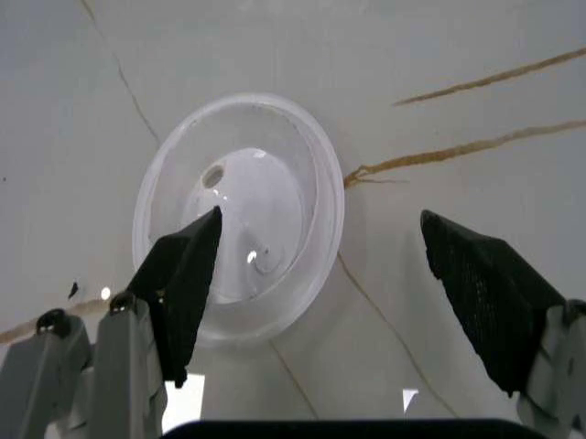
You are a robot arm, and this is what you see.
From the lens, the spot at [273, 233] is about 139 millimeters away.
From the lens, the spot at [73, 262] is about 146 millimeters away.
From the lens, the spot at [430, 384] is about 106 millimeters away.
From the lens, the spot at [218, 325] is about 122 millimeters away.
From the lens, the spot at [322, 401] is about 109 millimeters away.
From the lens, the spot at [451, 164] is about 137 millimeters away.
